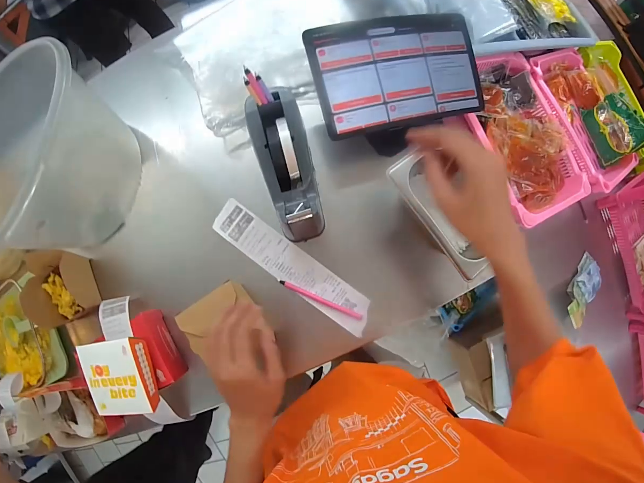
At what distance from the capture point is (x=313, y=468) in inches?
11.41

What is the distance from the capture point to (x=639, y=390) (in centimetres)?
45.5

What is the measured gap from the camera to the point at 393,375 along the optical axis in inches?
16.62

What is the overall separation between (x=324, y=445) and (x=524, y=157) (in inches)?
20.48

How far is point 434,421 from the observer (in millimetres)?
258

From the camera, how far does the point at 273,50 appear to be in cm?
47.3

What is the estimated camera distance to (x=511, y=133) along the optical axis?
468 mm

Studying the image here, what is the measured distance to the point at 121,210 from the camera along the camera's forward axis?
18.76 inches

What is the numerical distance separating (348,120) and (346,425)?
379 mm

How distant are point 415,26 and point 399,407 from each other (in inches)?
19.41

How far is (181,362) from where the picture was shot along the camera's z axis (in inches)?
17.39

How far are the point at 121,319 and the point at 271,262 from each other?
24.5 centimetres

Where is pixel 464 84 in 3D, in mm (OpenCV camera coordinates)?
(210, -239, 419)

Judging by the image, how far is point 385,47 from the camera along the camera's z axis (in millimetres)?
393

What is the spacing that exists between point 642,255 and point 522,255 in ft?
1.846

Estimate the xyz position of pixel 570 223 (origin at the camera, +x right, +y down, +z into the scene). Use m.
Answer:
(0.478, -0.040, 0.501)

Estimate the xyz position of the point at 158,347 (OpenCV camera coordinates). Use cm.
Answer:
(-23.5, 14.7, 40.9)
